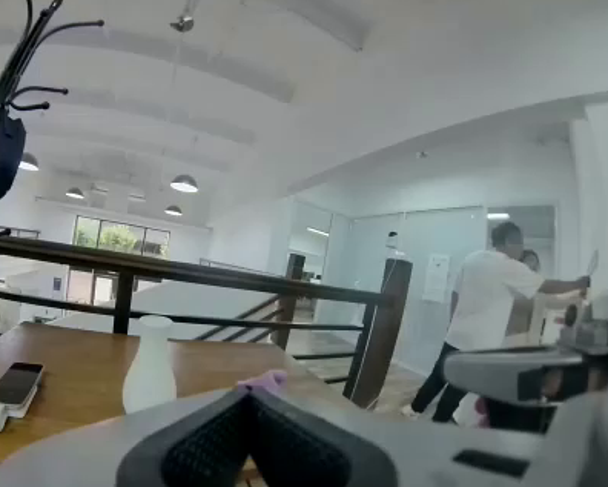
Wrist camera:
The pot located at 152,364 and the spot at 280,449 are 0.4 m apart.
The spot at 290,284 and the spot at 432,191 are 3.2 m apart.
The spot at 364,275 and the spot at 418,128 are 2.9 m apart.
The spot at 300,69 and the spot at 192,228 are 4.0 m apart.
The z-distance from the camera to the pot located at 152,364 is 0.3 m.
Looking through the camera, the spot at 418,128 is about 1.7 m away.
